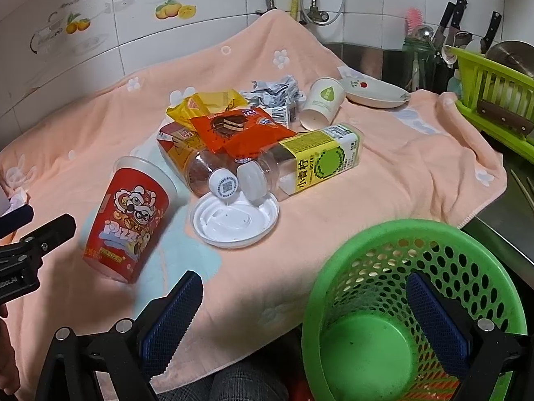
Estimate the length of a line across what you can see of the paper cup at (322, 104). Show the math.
Physical size ≈ 5.8 cm
Opposite edges: (306, 97), (337, 112)
Size in the image = √((337 − 306)² + (112 − 97)²) = 34 px
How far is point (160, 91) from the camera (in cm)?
46.9
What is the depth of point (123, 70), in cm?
41.3
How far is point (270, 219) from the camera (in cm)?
25.5
